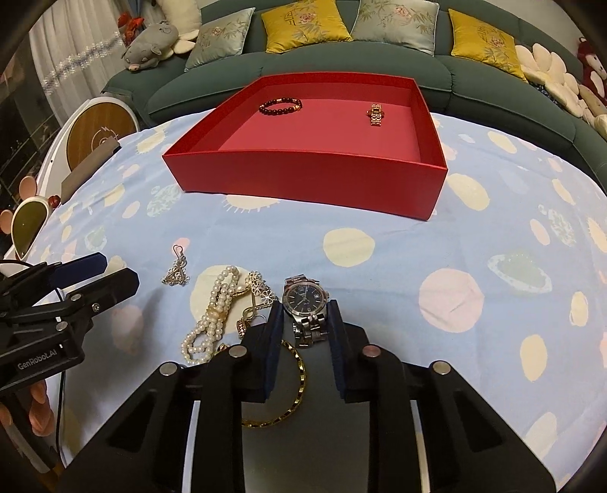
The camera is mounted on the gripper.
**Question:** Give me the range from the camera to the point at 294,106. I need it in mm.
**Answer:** I'd say 300mm.

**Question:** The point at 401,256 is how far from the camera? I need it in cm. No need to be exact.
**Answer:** The point at 401,256 sits about 15cm away.

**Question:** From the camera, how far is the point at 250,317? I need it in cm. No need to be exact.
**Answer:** 14cm or so.

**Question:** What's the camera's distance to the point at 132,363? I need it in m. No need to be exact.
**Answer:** Approximately 0.12m.

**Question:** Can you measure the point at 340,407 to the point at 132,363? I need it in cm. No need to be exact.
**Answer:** Just about 15cm.

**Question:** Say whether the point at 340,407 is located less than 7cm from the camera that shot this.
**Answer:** no

